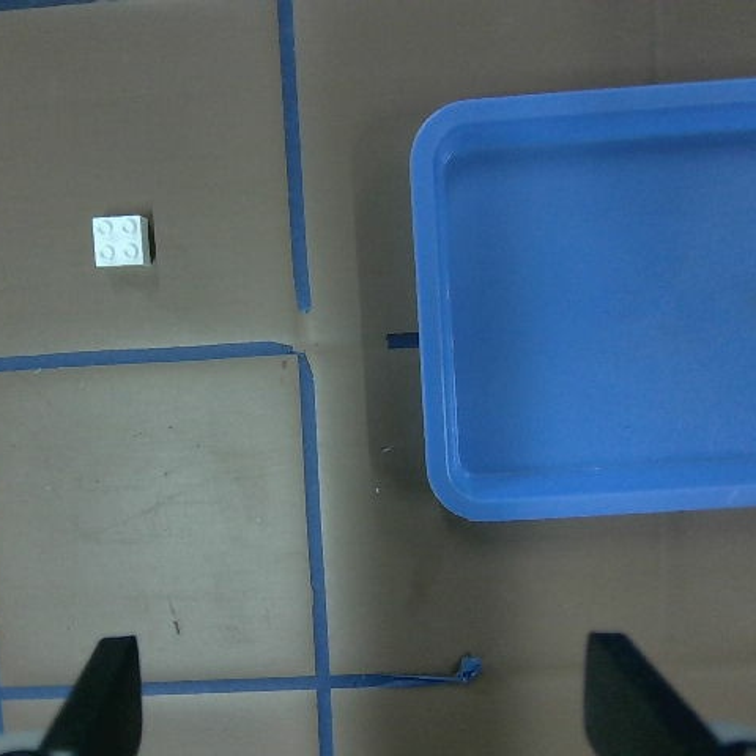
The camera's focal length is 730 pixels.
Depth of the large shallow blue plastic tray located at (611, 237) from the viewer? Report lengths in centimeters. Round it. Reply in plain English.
The large shallow blue plastic tray located at (611, 237) has a depth from the camera of 48 cm.
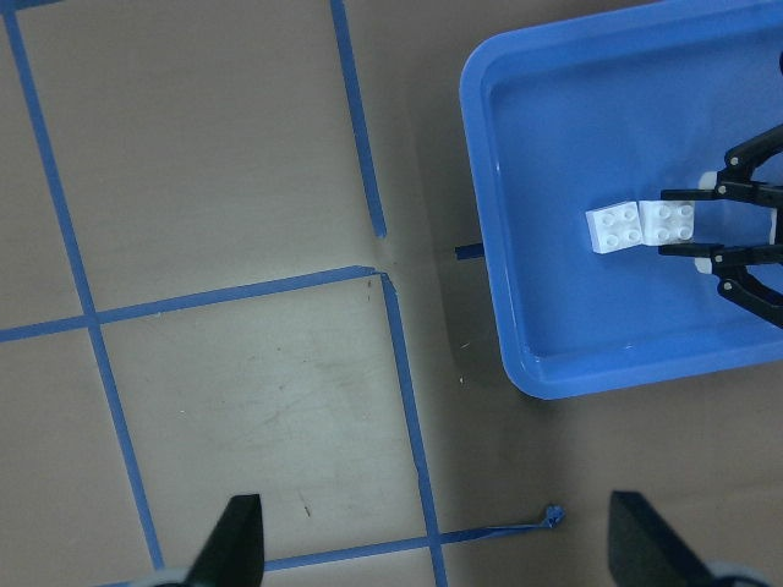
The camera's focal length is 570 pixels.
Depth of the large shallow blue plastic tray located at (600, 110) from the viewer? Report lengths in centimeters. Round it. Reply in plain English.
The large shallow blue plastic tray located at (600, 110) has a depth from the camera of 42 cm.
